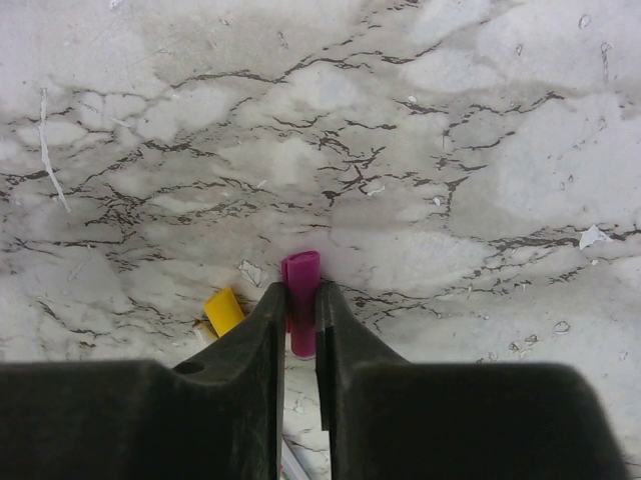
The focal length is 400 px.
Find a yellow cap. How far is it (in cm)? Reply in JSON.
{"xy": [223, 312], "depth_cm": 14.7}
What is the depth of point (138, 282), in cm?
15.5
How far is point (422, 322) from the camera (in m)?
0.154
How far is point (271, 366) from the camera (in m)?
0.081
